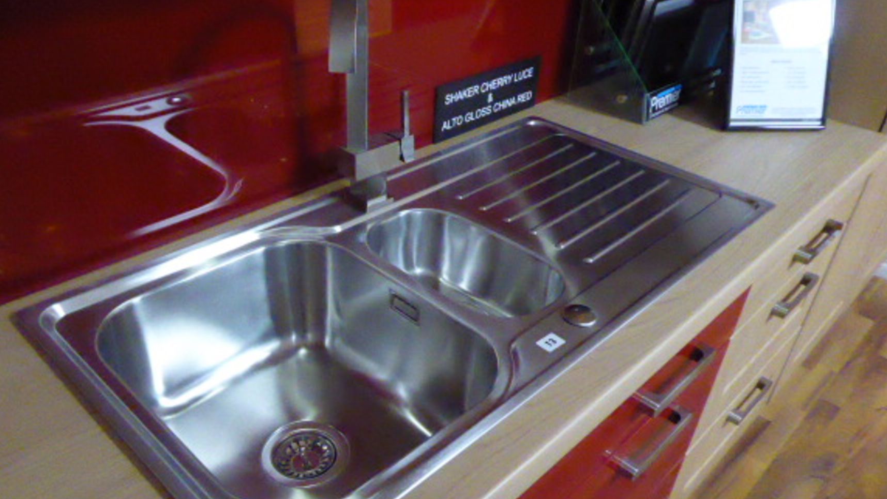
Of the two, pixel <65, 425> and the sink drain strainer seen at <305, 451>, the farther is the sink drain strainer seen at <305, 451>.
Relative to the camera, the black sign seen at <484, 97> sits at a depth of 1.55 m.
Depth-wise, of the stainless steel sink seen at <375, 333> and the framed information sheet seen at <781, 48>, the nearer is the stainless steel sink.
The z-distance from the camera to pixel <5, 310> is 1.09 m.
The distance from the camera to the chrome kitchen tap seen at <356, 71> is 1.15 m.
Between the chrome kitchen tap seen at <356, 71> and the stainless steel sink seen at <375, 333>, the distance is 0.34 m.
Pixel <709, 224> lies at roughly 1.33 m from the camera.
